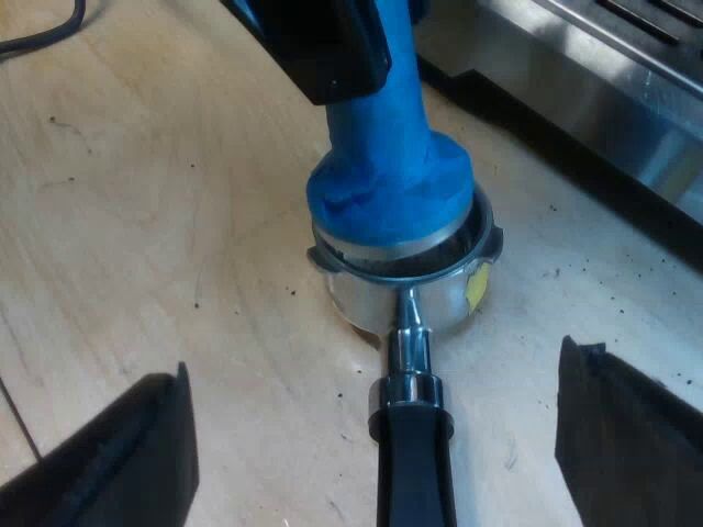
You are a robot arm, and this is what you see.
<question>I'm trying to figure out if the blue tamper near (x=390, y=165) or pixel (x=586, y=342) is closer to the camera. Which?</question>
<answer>The blue tamper near (x=390, y=165).</answer>
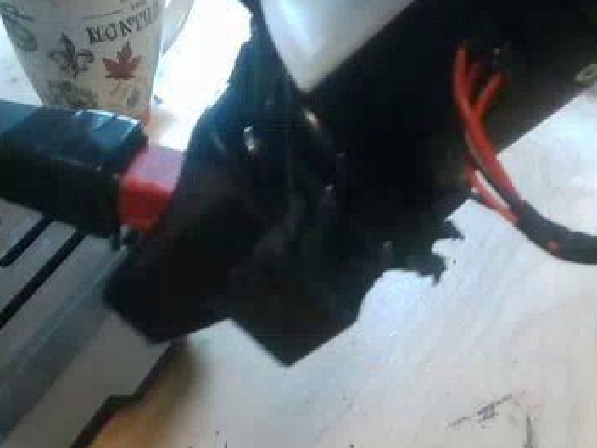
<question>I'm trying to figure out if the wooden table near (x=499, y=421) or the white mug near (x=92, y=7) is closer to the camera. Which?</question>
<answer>The wooden table.</answer>
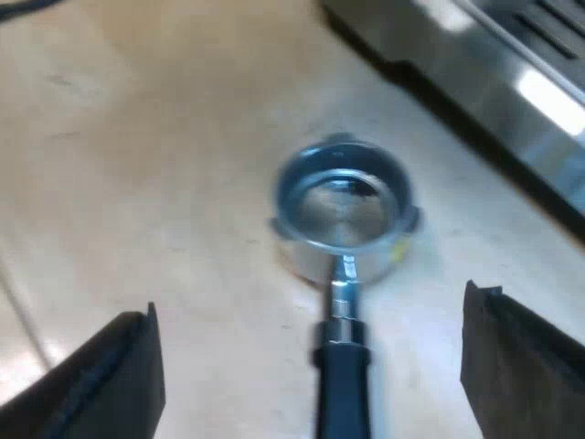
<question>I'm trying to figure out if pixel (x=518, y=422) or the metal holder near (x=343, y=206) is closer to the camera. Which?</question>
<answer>Pixel (x=518, y=422).</answer>
